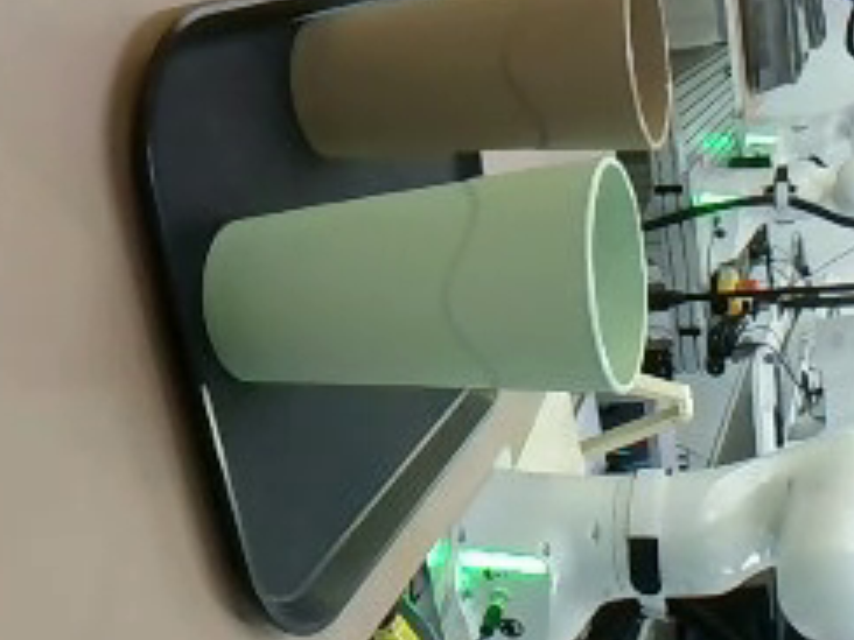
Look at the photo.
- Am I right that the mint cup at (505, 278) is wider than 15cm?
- no
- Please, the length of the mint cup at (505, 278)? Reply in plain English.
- I'd put the mint cup at (505, 278) at 16.6cm.
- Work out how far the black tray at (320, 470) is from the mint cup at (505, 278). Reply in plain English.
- Somewhere around 21.9cm.
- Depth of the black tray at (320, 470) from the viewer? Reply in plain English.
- About 59.7cm from the camera.
